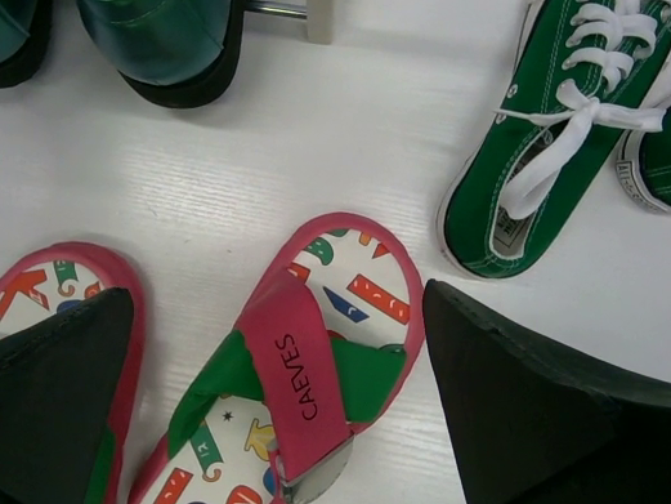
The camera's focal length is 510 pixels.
From this camera angle, which side of the green sneaker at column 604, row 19 should you search to find the flip-flop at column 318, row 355: right or left?
left
If this photo were cut into a left photo and a right photo, which one, right or left, would the green sneaker mostly fit into?
right
If you crop this photo from the top edge downward, is the flip-flop the last of the two to be cut away, compared with the green sneaker?
yes
